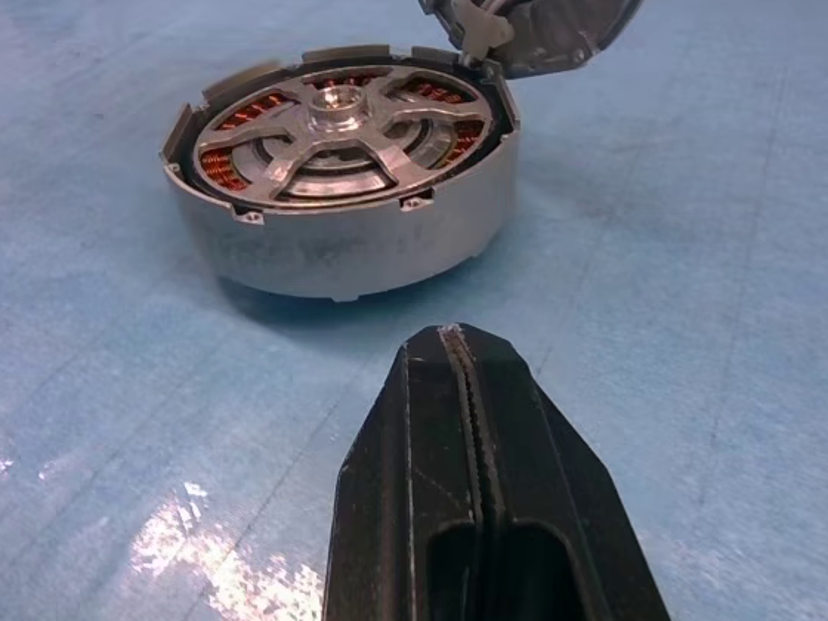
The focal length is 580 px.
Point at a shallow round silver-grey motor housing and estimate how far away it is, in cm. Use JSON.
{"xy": [346, 175], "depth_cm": 14.7}
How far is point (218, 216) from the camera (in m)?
0.134
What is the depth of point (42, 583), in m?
0.111
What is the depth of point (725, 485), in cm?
11.5
